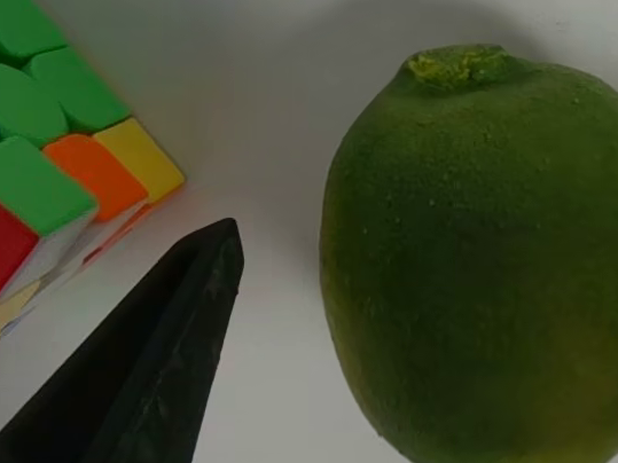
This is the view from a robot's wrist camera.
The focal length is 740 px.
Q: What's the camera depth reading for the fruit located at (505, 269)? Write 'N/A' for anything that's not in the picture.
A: Somewhere near 10.3cm.
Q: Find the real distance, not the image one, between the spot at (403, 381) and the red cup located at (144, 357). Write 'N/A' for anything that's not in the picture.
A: N/A
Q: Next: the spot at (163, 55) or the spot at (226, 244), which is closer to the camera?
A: The spot at (226, 244) is closer.
